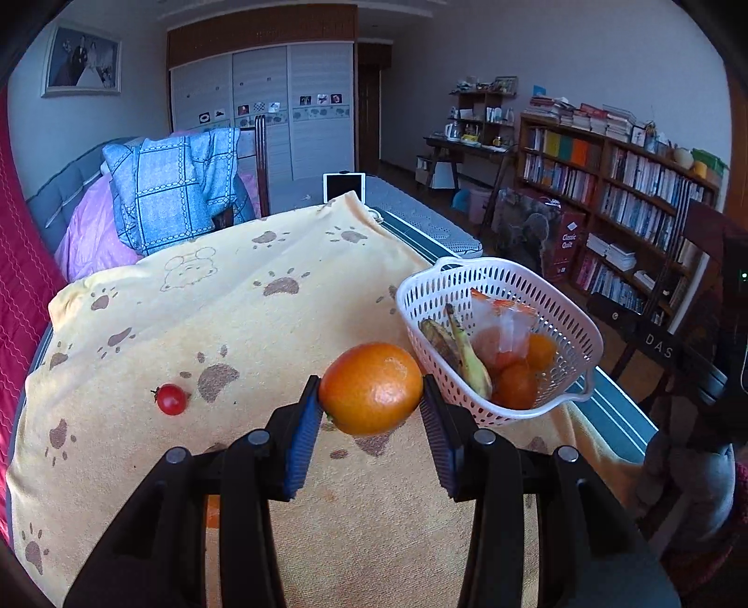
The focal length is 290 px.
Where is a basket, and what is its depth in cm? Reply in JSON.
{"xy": [421, 298], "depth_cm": 27.1}
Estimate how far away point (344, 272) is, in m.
0.382
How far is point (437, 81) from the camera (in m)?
2.780
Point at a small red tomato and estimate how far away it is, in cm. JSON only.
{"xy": [169, 397], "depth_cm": 20.1}
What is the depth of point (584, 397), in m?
0.153
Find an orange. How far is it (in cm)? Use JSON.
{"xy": [372, 387], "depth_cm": 9.8}
